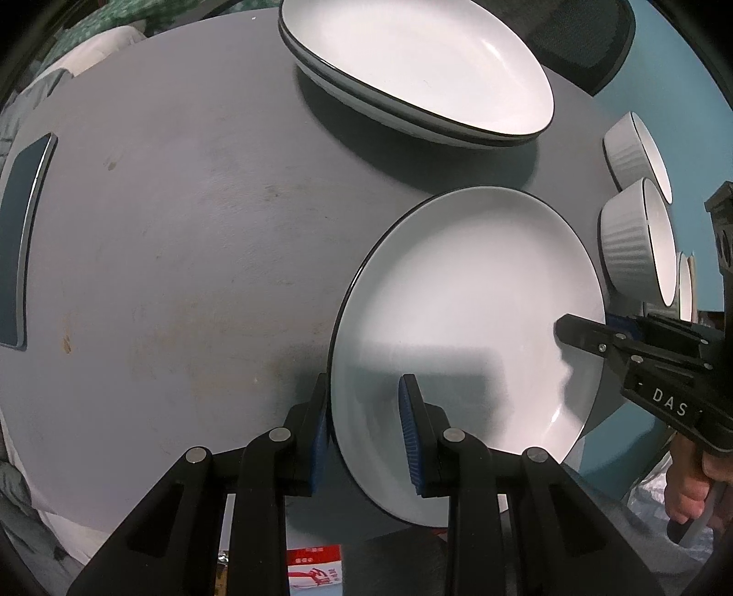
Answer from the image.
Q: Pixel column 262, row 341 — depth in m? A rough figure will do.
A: 0.11
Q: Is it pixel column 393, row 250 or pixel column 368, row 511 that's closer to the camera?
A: pixel column 393, row 250
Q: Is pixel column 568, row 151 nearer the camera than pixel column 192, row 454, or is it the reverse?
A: pixel column 192, row 454
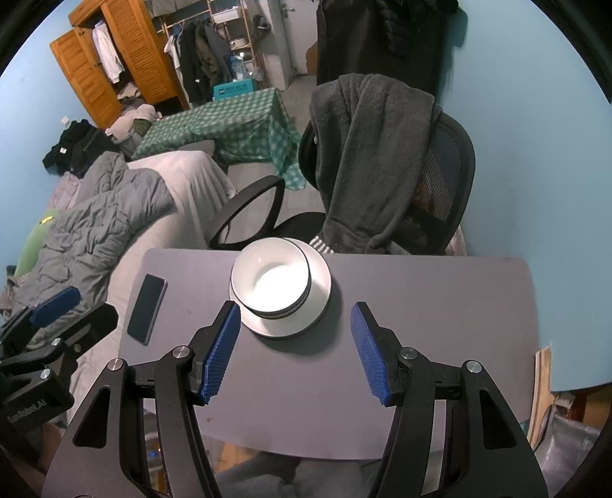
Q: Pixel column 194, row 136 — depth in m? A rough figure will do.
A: 1.36
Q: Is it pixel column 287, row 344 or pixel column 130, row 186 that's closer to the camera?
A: pixel column 287, row 344
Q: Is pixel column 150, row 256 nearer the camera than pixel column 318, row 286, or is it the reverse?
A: pixel column 318, row 286
